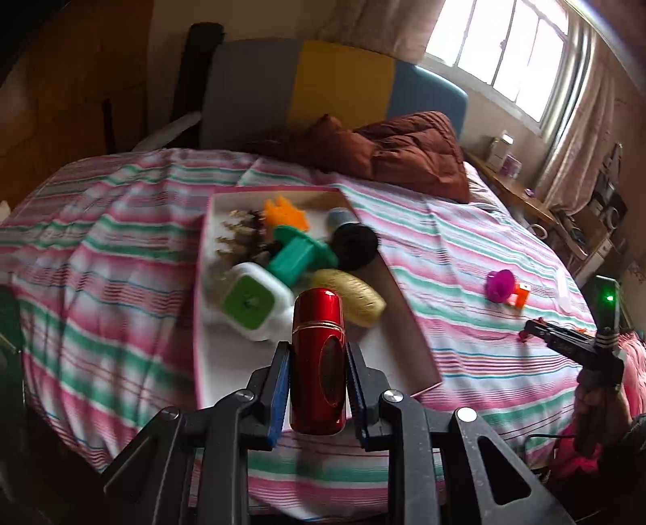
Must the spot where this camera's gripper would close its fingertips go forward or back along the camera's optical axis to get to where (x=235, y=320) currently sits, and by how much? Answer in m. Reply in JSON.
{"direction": "forward", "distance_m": 0.049}

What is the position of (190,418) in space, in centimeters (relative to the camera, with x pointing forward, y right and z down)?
(6.4, -4.2, 4.5)

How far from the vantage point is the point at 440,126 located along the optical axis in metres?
0.556

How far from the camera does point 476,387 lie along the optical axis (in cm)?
20.7

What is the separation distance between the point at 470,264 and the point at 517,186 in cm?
109.8

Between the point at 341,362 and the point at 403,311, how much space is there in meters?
0.145

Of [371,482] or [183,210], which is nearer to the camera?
[371,482]

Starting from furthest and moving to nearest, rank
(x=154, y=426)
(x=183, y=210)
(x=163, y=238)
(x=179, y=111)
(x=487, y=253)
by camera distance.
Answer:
(x=179, y=111), (x=487, y=253), (x=183, y=210), (x=163, y=238), (x=154, y=426)

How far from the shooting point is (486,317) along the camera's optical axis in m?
0.287

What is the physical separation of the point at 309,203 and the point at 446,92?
3.168ft

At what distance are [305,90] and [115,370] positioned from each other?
101.2 cm

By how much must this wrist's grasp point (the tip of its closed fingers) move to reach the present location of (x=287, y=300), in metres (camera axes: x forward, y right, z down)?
(0.059, -0.023, -0.020)

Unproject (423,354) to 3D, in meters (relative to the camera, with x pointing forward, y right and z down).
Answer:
(0.200, 0.094, 0.064)

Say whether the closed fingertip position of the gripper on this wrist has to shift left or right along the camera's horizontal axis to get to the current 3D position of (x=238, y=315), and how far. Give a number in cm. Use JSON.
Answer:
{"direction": "left", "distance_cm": 6.0}

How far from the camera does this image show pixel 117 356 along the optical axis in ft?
0.528

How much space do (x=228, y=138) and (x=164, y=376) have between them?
3.279 feet

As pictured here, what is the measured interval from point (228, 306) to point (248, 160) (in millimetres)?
362

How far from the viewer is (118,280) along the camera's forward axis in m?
0.216

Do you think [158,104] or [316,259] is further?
[158,104]

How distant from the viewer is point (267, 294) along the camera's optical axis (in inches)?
7.17

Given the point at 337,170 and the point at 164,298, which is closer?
the point at 164,298

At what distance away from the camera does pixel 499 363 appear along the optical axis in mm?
237

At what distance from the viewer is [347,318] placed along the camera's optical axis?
0.219m

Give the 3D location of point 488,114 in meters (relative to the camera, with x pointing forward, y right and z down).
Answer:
(0.929, 0.987, -0.972)

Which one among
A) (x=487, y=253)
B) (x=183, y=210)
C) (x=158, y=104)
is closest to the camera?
(x=183, y=210)

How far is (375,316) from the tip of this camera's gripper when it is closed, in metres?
0.103

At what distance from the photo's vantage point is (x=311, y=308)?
0.115 metres
